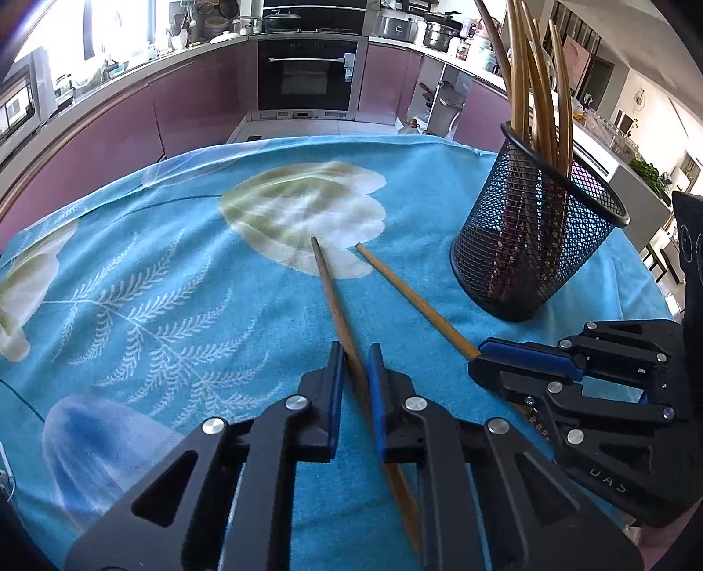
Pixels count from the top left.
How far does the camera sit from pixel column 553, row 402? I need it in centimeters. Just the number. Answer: 7.9
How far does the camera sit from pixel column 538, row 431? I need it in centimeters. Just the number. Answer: 10.9
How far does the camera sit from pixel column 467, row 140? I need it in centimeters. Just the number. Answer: 105.5
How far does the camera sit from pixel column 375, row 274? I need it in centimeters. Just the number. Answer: 16.0
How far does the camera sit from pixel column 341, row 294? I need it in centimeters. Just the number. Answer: 14.9
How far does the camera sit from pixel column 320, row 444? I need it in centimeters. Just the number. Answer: 6.7
